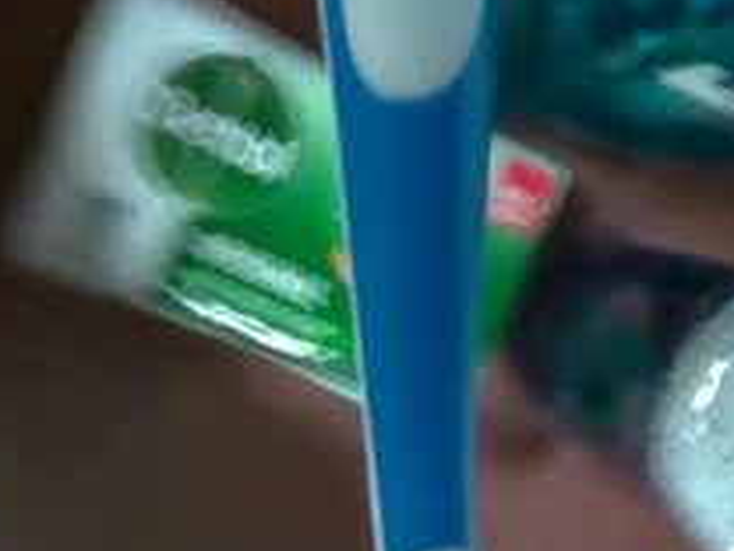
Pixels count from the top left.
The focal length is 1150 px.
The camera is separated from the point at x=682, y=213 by 0.245 meters.
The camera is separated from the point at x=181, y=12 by 0.202 meters.
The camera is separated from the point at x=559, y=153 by 0.239 meters.
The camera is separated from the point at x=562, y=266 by 0.219 meters.
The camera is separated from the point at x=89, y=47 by 0.200 meters.
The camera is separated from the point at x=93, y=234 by 0.203 meters.
